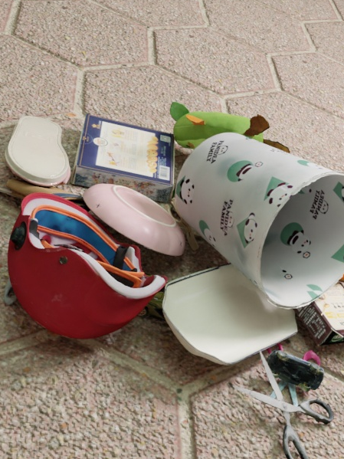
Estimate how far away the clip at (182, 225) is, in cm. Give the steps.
Endpoints: (169, 202), (197, 249)
Actual size ~ 9.7 cm
Size in the image = sqrt((197 - 169)**2 + (249 - 202)**2) = 55 px
Focal length ~ 700 px
Distance = focal length * actual size / size in the image = 700 * 9.7 / 55 = 123.5 cm
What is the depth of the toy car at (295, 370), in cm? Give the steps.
Endpoints: (266, 359), (322, 380)
Actual size ~ 9.0 cm
Size in the image = sqrt((322 - 266)**2 + (380 - 359)**2) = 60 px
Distance = focal length * actual size / size in the image = 700 * 9.0 / 60 = 105.0 cm
